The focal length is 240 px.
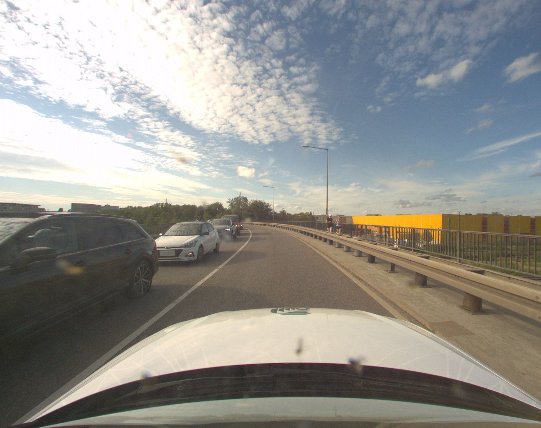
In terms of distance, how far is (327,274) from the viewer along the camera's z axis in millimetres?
6301

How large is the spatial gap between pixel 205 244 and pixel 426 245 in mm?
8514

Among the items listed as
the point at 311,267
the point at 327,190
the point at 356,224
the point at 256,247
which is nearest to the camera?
the point at 311,267

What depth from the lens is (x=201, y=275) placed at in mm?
6723

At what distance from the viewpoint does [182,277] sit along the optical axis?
6.57 m

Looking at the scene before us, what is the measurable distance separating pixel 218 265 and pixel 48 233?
430 cm

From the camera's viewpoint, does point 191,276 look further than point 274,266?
No

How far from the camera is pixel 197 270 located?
746 centimetres

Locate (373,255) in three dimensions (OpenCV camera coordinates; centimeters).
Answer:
(320, 128, 727)

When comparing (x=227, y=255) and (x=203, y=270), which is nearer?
(x=203, y=270)

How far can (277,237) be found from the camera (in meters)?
19.2

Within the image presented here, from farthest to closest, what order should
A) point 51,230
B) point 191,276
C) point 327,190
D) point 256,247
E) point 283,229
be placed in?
point 283,229
point 327,190
point 256,247
point 191,276
point 51,230

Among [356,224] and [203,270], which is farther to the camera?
[356,224]

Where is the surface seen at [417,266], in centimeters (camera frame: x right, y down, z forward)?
(279, 98, 437)

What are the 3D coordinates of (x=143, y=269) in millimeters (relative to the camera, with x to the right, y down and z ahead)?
(-2606, 1124, 5145)

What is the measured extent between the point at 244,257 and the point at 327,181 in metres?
16.8

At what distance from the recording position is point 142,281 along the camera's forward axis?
197 inches

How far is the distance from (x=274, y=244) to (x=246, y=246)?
5.65ft

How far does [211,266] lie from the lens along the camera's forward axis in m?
8.10

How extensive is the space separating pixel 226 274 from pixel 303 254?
4.27 m

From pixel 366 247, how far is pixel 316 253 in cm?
311

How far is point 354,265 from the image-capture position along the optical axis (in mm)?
7055

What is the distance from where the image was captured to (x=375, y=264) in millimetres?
6996
